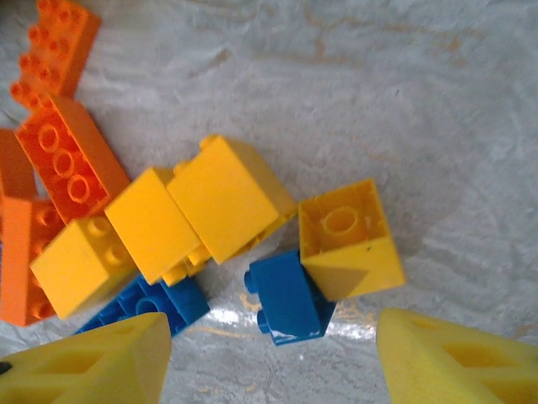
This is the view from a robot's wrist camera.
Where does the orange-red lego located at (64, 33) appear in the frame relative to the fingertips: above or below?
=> above
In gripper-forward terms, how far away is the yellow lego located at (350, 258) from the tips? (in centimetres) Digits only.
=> 2.4
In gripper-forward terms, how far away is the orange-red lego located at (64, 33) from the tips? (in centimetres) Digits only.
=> 12.6
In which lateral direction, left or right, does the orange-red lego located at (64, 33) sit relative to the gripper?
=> left
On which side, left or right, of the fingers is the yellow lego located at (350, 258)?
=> right
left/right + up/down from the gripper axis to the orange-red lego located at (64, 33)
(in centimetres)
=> 11.0 to the left / 8.0 up
